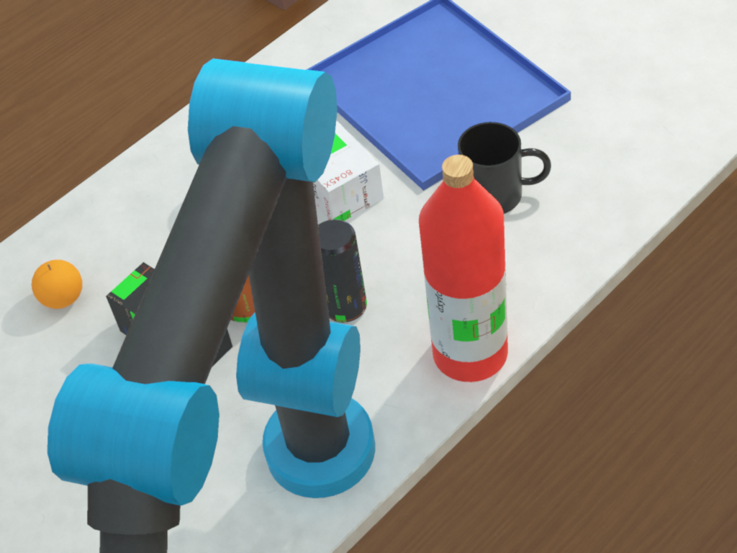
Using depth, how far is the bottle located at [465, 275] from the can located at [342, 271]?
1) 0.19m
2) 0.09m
1

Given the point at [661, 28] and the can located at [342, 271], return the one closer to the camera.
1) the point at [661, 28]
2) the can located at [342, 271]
2

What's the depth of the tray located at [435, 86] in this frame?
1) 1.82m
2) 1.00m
1

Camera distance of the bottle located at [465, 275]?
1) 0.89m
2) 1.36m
2

